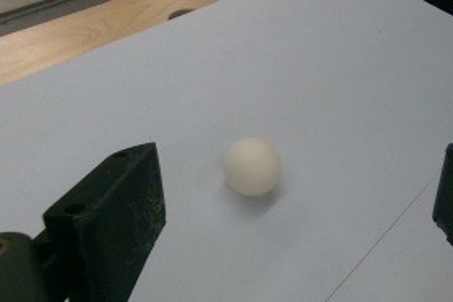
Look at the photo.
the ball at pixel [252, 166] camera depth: 22.6 centimeters
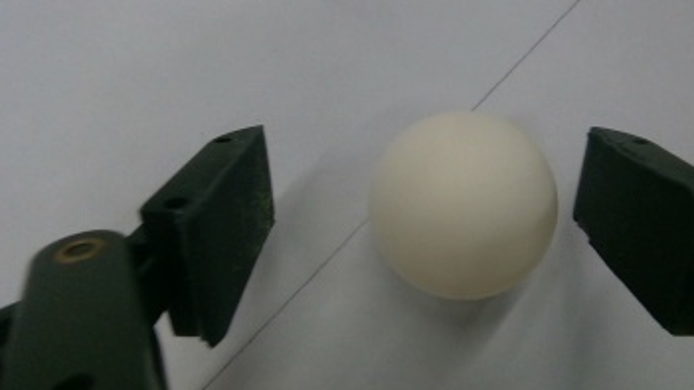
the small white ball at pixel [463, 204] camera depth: 7.6 centimeters
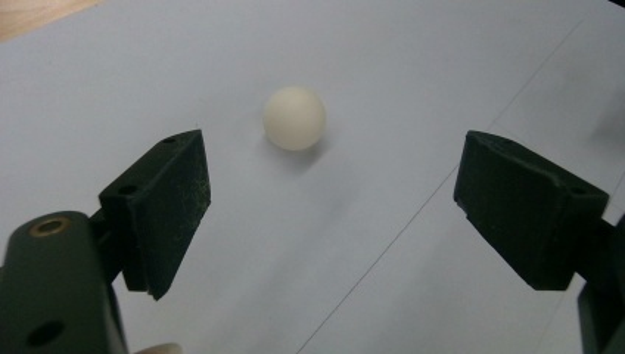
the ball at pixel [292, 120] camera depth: 18.5 centimeters
